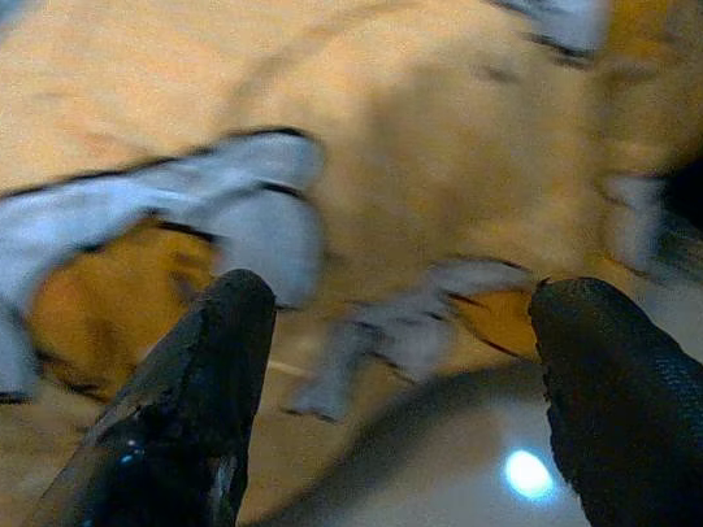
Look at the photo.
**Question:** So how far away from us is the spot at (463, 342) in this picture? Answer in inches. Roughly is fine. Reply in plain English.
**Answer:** The z-distance from the camera to the spot at (463, 342) is 23 inches.

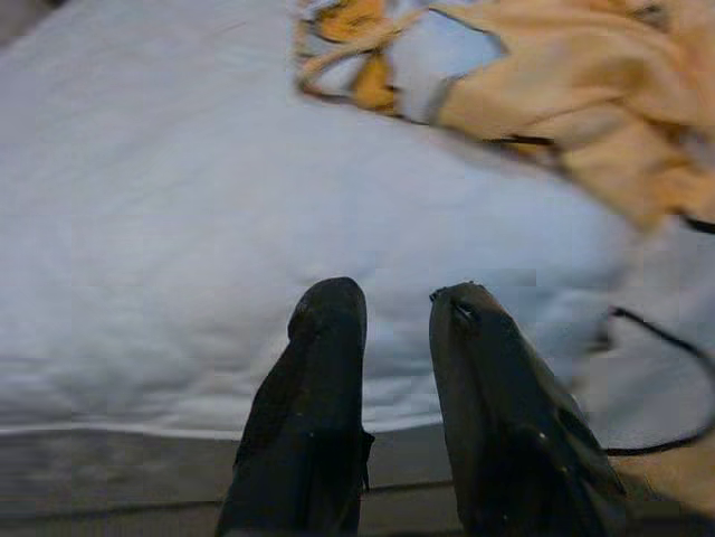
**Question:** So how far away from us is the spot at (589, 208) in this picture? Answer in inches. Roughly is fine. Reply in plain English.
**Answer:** The z-distance from the camera to the spot at (589, 208) is 13 inches.

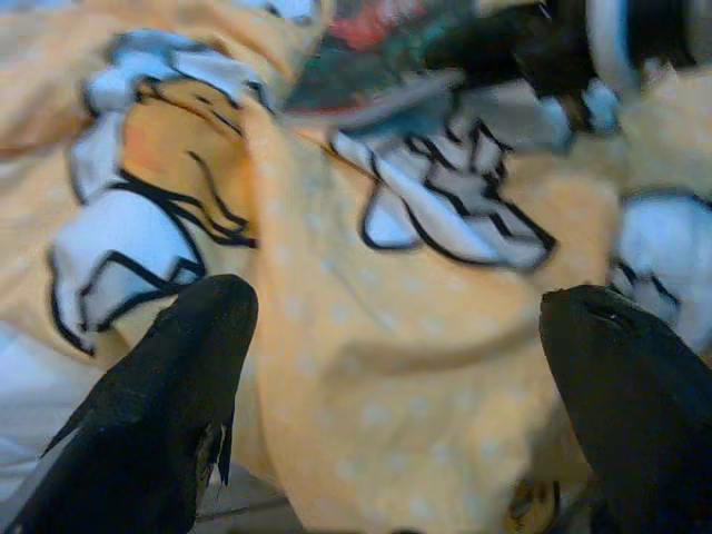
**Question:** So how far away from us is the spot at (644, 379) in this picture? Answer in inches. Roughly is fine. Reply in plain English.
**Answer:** The z-distance from the camera to the spot at (644, 379) is 3 inches.

